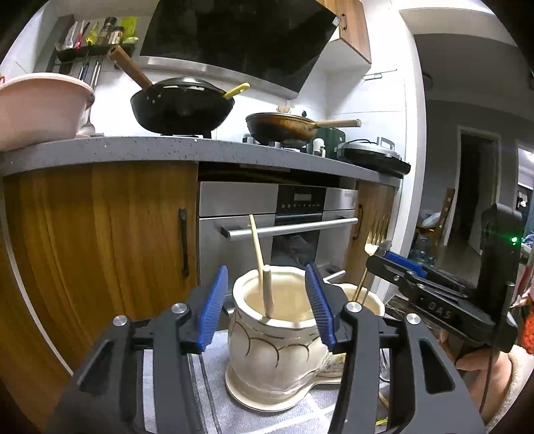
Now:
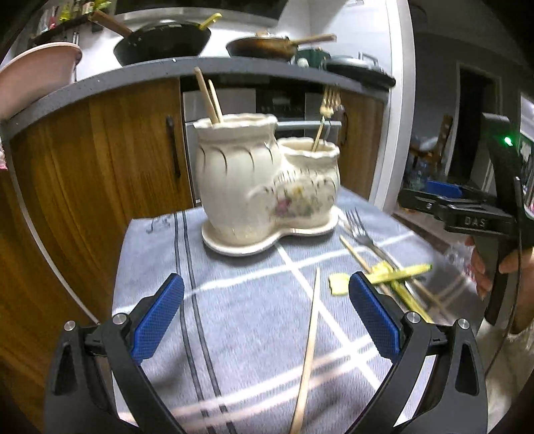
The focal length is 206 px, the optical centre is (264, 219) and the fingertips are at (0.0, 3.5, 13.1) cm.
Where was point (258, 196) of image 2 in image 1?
[305, 377]
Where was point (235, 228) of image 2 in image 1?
[271, 391]
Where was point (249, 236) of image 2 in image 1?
[283, 396]
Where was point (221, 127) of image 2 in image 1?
[279, 325]
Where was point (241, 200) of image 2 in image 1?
[287, 381]
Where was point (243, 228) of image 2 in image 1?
[280, 393]
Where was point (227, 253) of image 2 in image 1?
[257, 409]
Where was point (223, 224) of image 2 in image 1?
[259, 389]
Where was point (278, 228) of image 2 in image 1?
[312, 381]
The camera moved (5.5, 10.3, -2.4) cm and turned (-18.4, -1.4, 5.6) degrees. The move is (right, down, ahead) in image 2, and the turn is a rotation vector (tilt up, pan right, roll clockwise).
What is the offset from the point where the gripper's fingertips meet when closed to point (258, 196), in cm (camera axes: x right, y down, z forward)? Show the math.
In image 1: (305, 377)
Lens distortion: too large to triangulate
Estimated depth ≈ 19.2 cm
Right of the camera = (x − centre x) × depth / focal length = (258 − 264) × 19.2 / 206 = -0.6 cm
Down from the camera = (y − centre y) × depth / focal length = (196 − 219) × 19.2 / 206 = -2.1 cm
Offset = (right, down, depth) − fingertips = (-0.6, -2.1, 19.2) − (0.0, 3.5, 13.1) = (-0.6, -5.6, 6.1) cm
Between the fingers? no
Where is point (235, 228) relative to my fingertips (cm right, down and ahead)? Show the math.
In image 1: (271, 391)
Lens distortion: too large to triangulate
Estimated depth ≈ 21.4 cm
Right of the camera = (x − centre x) × depth / focal length = (235 − 264) × 21.4 / 206 = -3.0 cm
Down from the camera = (y − centre y) × depth / focal length = (228 − 219) × 21.4 / 206 = 0.9 cm
Offset = (right, down, depth) − fingertips = (-3.0, 0.9, 21.4) − (0.0, 3.5, 13.1) = (-3.0, -2.6, 8.3) cm
Between the fingers? no
